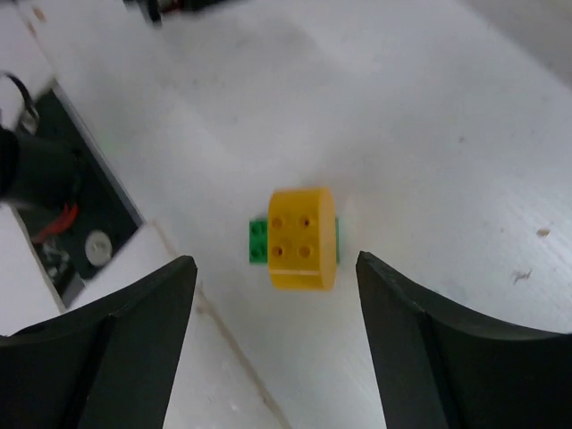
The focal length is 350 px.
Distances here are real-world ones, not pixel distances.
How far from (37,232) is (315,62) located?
0.31 metres

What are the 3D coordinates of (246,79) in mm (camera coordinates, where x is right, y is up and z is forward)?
(-33, 108, 278)

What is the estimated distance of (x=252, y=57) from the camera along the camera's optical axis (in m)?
0.28

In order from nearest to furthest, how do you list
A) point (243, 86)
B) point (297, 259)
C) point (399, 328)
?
point (399, 328) < point (297, 259) < point (243, 86)

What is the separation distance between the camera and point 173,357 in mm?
123

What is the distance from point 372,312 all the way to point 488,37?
19.7 cm

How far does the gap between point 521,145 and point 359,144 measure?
0.313 ft

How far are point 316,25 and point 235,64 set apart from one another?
2.77 inches

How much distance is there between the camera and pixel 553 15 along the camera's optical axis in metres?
0.21

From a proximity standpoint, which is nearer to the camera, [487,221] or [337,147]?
[487,221]

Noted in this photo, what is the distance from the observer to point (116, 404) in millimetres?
83

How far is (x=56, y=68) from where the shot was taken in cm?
36.1

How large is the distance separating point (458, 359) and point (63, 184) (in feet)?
1.10

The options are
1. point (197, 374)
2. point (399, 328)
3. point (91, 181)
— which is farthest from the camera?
point (91, 181)

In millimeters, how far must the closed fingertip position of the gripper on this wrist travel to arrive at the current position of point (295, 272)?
52

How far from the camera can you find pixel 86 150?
328 millimetres

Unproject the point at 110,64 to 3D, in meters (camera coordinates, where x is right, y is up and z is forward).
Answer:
(-0.170, 0.146, 0.334)

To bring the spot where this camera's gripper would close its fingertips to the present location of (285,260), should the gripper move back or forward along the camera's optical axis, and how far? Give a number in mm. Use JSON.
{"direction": "forward", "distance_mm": 51}

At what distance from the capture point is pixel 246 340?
255 mm

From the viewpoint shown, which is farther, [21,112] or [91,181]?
[21,112]

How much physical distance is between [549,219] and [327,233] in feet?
0.41

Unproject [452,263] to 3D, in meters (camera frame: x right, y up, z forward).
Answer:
(0.100, -0.028, 0.212)

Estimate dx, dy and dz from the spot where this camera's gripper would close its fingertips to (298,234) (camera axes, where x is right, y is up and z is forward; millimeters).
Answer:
(11, 9, 49)

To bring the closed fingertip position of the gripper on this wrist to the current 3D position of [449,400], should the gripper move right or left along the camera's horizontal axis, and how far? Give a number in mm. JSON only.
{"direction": "right", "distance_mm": 36}

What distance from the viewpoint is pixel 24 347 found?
0.186ft

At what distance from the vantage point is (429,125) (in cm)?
22.5

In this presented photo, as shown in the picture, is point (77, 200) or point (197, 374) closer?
point (197, 374)
